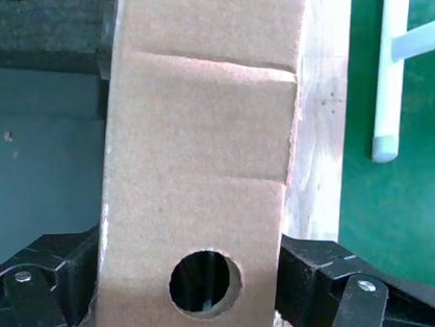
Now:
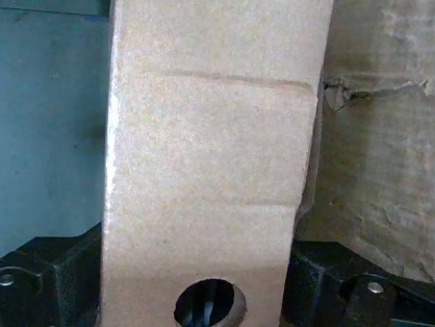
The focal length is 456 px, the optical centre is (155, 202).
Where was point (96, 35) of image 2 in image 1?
[96, 128]
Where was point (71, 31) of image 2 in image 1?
[82, 126]
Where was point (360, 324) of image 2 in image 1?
on the gripper
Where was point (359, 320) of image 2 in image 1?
on the gripper
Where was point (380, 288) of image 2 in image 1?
on the gripper
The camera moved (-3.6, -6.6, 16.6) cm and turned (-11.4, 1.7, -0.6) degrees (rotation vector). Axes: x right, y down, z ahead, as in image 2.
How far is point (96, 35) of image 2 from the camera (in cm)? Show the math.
In image 1: (96, 128)
Lens distortion: small
Corrected for the turn = (96, 128) rotated by (11.4, -1.7, 0.6) degrees = (80, 29)
Disparity in x = 80 − 96 = -16 px
Pixels from centre = 80 − 155 = -75 px
Depth = (focal length × move right − pixels from centre × move ahead) ÷ disparity = (456 × (-3.6) − (-75) × 16.6) ÷ (-16) = (-1641.6 − (-1245)) ÷ (-16) = -396.6 ÷ (-16) = 24.8 cm
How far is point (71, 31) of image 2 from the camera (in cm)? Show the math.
In image 1: (82, 126)
Lens distortion: small
Corrected for the turn = (82, 126) rotated by (11.4, -1.7, 0.6) degrees = (65, 27)
Disparity in x = 65 − 71 = -6 px, too small to triangulate
Depth by eye ≈ 24.5 cm
